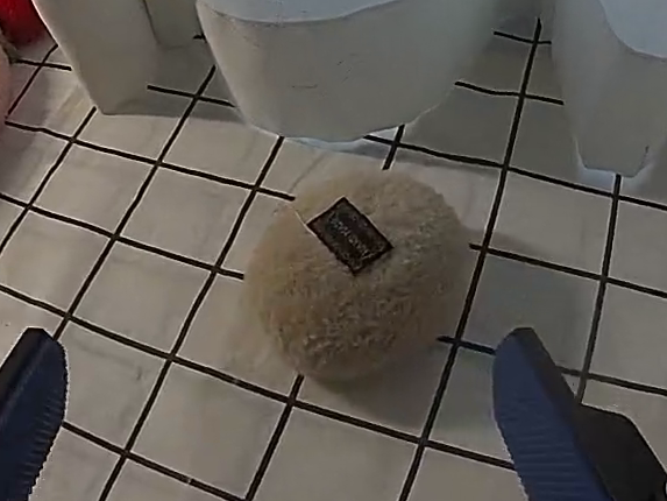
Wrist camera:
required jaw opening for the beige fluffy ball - 7.2 cm
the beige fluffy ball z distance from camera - 21.6 cm
